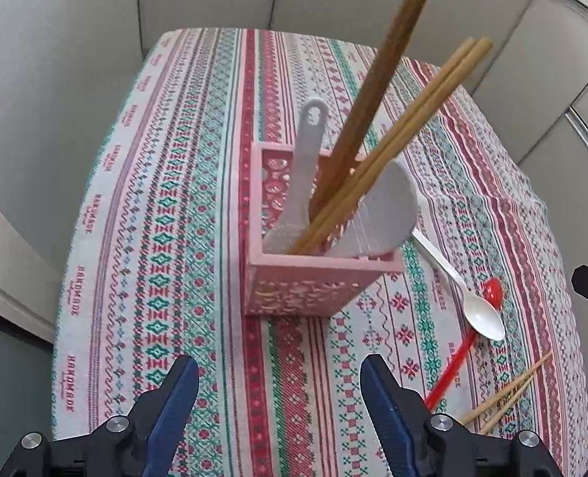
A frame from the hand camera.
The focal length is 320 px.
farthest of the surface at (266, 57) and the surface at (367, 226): the surface at (266, 57)
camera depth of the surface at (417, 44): 0.880 meters
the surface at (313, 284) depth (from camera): 0.175 meters
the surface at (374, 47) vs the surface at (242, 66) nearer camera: the surface at (242, 66)
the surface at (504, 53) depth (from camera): 0.828 meters
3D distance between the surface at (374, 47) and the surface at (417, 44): 0.155 meters
